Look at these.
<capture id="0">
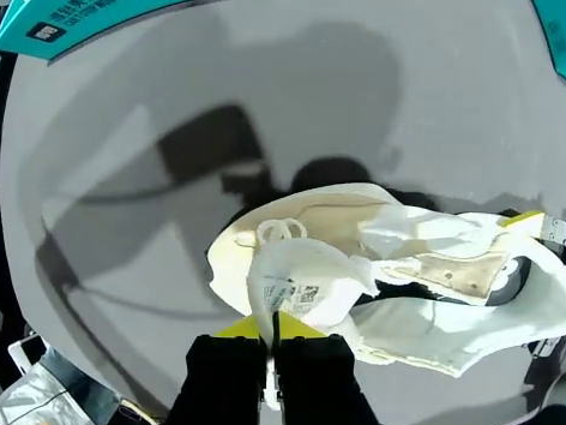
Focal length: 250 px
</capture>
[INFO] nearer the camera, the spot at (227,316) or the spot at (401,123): The spot at (401,123)
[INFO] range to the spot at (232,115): 207 millimetres
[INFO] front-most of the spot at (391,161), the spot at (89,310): The spot at (391,161)
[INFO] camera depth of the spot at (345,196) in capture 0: 181 millimetres
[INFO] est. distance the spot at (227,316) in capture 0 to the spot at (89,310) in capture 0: 248 millimetres
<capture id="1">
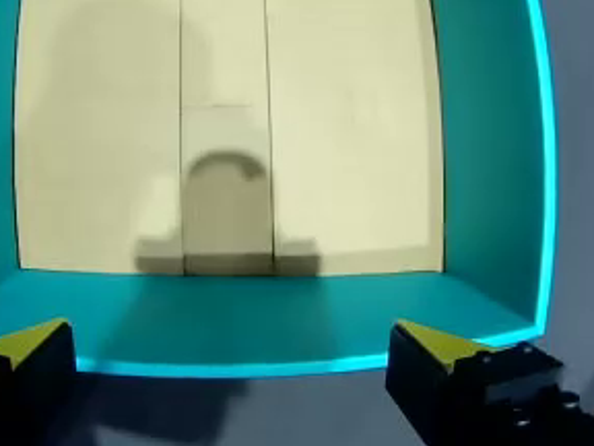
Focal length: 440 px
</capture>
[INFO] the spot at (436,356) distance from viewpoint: 88 millimetres
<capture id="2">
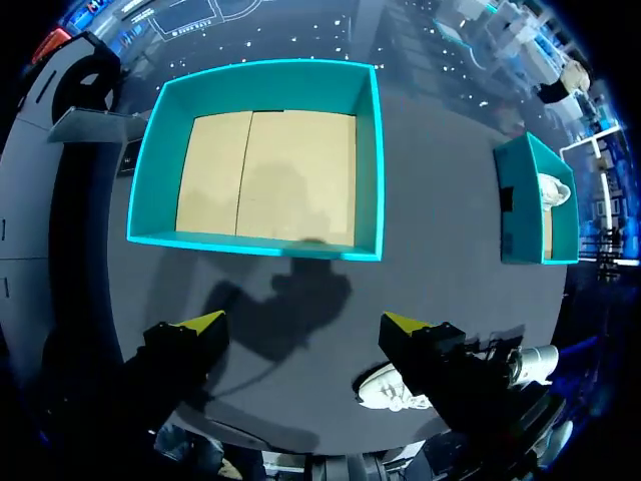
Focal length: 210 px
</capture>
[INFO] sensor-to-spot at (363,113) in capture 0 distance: 188 millimetres
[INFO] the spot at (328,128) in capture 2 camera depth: 372 millimetres
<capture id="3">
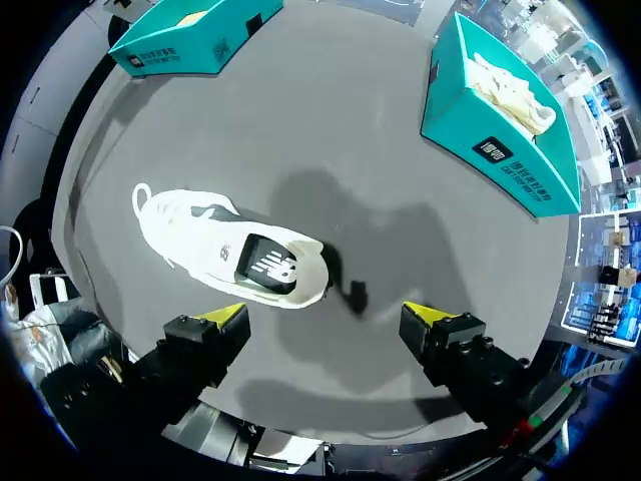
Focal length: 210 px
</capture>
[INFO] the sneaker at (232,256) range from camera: 193 millimetres
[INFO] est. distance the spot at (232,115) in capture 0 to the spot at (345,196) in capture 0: 118 millimetres
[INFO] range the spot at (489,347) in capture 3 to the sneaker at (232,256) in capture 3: 209 millimetres
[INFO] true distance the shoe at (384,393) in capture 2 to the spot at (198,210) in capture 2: 514 millimetres
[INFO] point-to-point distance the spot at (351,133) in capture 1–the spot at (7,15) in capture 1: 299 millimetres
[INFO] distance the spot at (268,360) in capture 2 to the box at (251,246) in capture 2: 272 millimetres
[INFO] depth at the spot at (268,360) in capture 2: 376 millimetres
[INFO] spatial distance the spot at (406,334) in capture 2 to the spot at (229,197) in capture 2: 375 millimetres
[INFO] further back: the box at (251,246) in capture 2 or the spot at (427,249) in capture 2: The spot at (427,249) in capture 2
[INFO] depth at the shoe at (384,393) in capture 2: 315 millimetres
